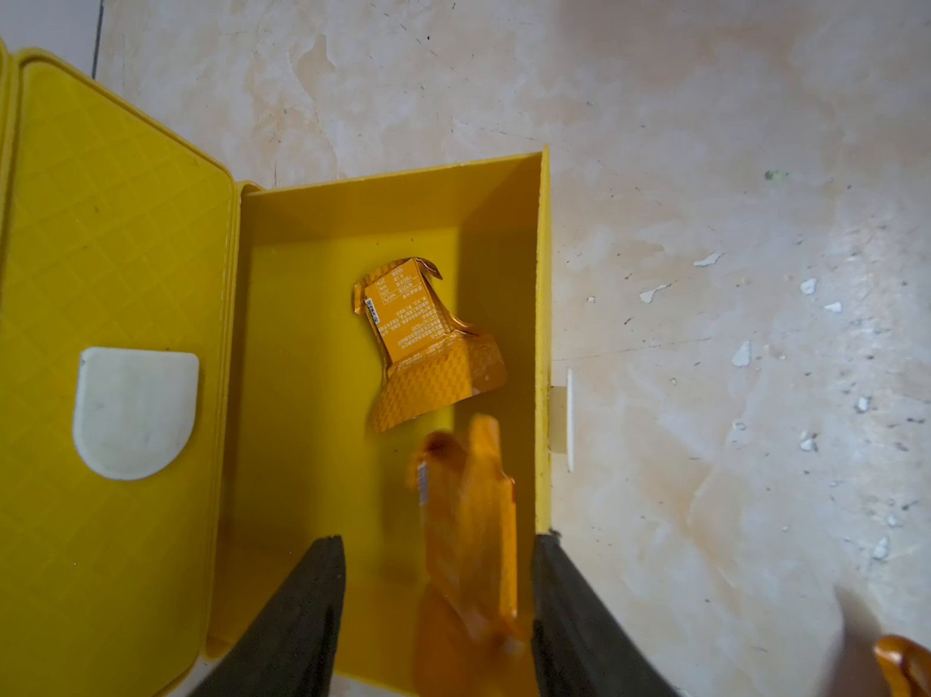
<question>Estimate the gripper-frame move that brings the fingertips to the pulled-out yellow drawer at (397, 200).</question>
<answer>1.4 centimeters to the left, 5.7 centimeters up, 13.3 centimeters forward</answer>
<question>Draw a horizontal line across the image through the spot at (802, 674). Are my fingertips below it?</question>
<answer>nope</answer>
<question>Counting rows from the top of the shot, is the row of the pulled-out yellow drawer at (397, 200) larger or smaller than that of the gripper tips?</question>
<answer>smaller</answer>
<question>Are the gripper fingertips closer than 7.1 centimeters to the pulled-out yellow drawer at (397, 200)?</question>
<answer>nope</answer>
